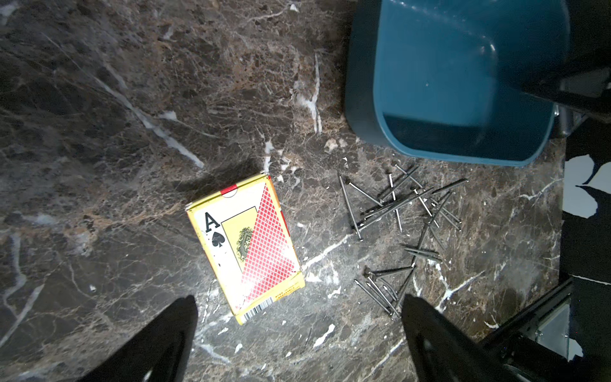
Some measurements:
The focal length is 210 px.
1. Which direction and how far sideways to align the fingertips with the thin silvery nails at pixel (x=396, y=211)? In meters, please.
right by 0.121
2. fingertips to the thin silvery nails at pixel (x=396, y=211), forward component along the gripper's pointing direction only? In meters, please. Digits only.
0.162
